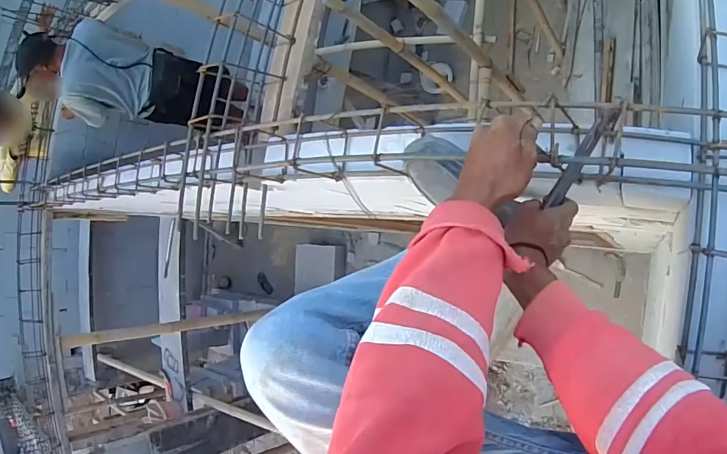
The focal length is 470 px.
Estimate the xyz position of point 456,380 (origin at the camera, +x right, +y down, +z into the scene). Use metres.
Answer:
(0.064, 0.109, 0.313)

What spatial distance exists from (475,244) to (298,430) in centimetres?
22.5

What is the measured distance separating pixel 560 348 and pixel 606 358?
0.044m

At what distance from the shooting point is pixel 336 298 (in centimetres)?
46.9

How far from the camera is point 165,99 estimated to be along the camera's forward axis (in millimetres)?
2048

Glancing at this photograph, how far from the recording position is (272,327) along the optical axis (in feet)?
1.366

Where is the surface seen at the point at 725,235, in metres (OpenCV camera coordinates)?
(0.490, -0.004, 0.501)

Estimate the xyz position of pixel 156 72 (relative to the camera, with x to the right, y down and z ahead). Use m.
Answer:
(-1.015, -0.736, 1.970)

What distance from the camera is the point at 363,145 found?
2.790 feet

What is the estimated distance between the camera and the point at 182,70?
2032 millimetres

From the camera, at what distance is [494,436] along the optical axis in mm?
394

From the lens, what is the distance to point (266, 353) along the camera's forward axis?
39.5 centimetres

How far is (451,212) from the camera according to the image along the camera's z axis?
41.3 cm

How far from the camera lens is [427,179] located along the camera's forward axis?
0.692 meters
